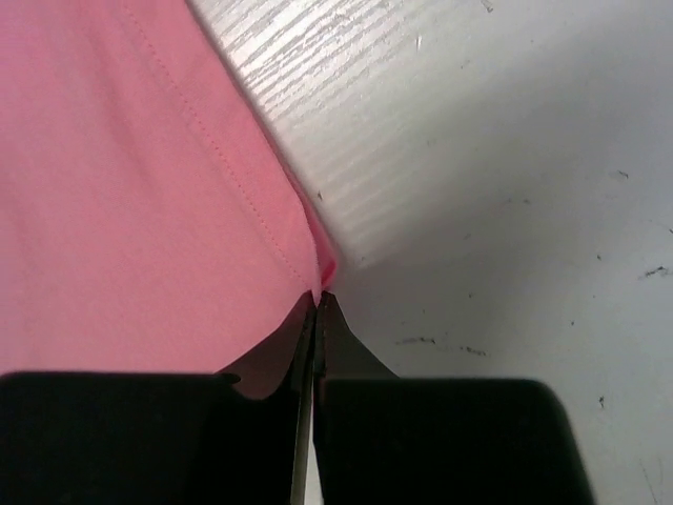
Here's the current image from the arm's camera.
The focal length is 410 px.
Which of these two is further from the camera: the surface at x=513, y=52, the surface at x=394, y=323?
The surface at x=394, y=323.

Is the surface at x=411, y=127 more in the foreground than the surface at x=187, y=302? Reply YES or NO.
YES.

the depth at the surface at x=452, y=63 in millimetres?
121 mm.

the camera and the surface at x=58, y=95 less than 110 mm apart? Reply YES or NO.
NO.

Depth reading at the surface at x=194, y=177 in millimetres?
145 mm.

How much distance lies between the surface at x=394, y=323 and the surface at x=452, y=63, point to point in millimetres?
90 mm.

